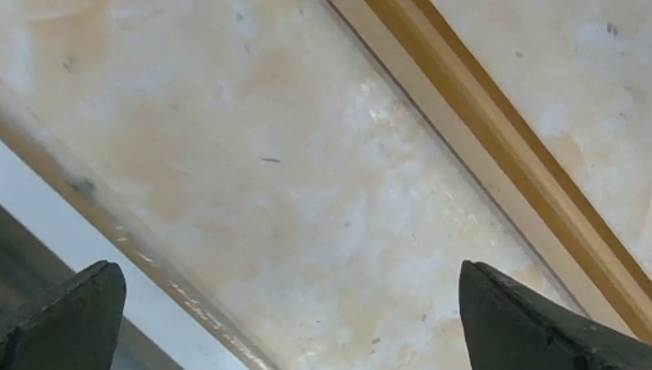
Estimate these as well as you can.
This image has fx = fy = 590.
The picture puts the spot at pixel x=516, y=258 at a depth of 25.3 cm.
Looking at the spot at pixel x=535, y=299 and the spot at pixel x=308, y=255, what sits nearer the lens is the spot at pixel x=535, y=299.
The range from the camera to the spot at pixel x=205, y=27 is 22.5 cm.
